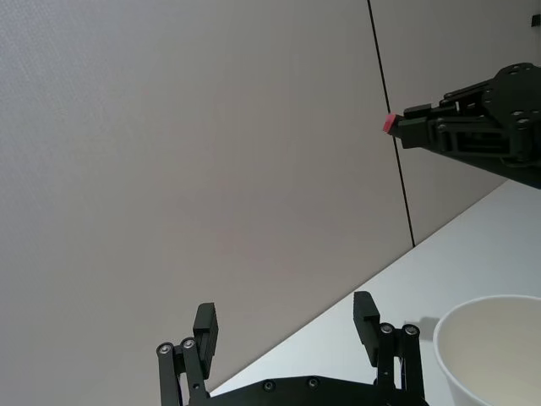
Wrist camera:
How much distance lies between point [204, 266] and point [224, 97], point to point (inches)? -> 6.6 in
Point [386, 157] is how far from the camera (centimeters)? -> 44.7 cm
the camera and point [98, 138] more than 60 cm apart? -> No
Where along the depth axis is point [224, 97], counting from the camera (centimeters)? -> 32.3 cm
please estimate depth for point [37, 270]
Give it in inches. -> 10.3 in
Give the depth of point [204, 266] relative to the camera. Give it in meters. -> 0.332 m
